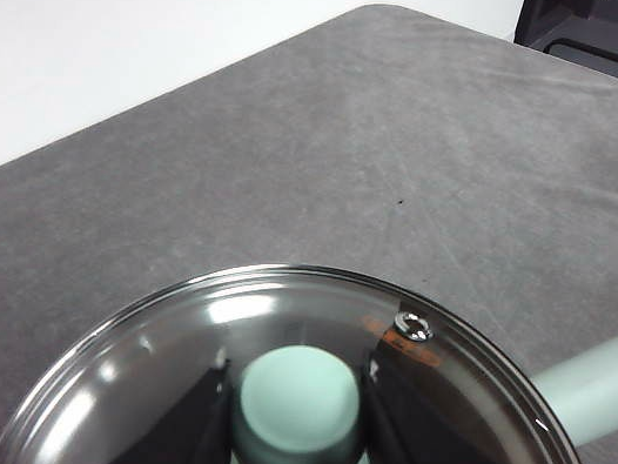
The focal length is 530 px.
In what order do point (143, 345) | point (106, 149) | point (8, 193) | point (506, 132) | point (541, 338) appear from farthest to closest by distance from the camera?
1. point (506, 132)
2. point (106, 149)
3. point (8, 193)
4. point (541, 338)
5. point (143, 345)

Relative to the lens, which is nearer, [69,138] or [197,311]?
[197,311]

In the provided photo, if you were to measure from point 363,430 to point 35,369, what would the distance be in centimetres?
27.7

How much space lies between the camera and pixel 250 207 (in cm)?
44.1

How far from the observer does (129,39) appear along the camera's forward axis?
51.0cm

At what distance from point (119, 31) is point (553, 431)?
0.487 meters

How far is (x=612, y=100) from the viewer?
59.5 cm

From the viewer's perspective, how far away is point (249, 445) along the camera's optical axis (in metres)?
0.108

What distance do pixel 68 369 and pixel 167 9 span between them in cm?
44.9

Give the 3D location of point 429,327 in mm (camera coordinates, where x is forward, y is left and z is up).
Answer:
(190, -43, -34)

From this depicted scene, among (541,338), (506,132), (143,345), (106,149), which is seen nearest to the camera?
(143,345)

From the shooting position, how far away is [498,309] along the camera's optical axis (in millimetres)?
375

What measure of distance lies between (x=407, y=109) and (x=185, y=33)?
24.3cm

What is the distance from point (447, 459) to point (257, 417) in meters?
0.044

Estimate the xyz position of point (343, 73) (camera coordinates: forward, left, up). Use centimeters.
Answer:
(61.5, -3.9, 18.1)

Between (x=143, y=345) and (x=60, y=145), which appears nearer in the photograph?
(x=143, y=345)

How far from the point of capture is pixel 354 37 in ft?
2.243

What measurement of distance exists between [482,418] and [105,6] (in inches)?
18.31

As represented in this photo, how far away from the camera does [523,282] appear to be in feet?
1.296

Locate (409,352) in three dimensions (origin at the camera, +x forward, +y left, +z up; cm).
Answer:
(18.8, -3.5, -4.3)

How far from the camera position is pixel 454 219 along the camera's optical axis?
17.40 inches

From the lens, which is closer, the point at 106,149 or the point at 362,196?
the point at 362,196

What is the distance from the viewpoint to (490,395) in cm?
17.5
